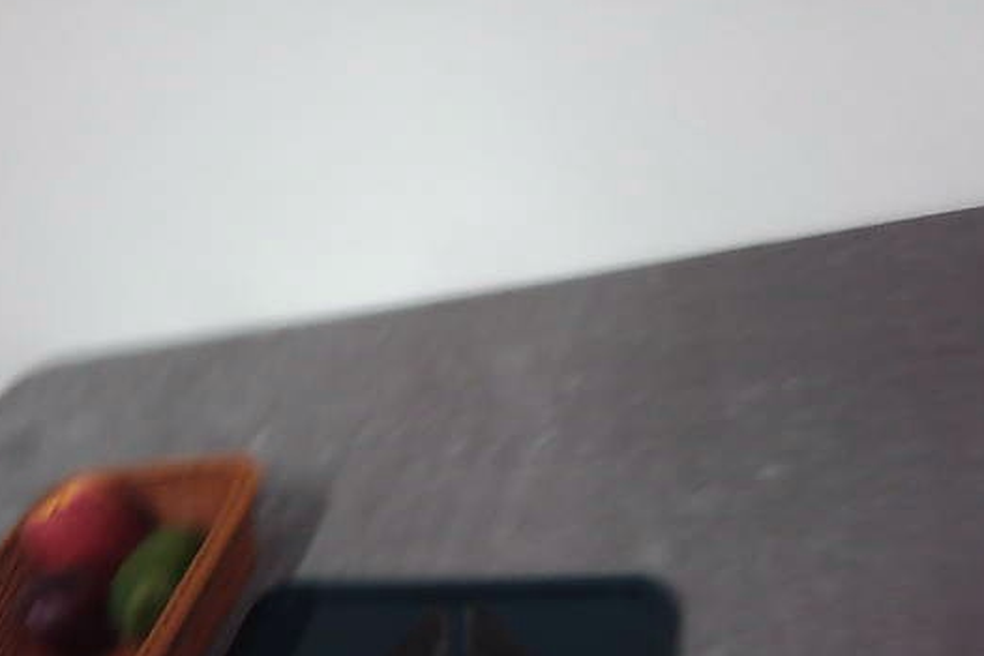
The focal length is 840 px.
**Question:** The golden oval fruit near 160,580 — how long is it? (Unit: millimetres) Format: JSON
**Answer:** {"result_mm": 69}

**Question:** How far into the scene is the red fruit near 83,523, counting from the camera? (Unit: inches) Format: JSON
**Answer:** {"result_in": 22.4}

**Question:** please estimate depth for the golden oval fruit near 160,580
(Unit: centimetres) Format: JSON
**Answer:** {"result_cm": 51.8}

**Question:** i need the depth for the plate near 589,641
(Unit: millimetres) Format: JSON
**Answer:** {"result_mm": 445}

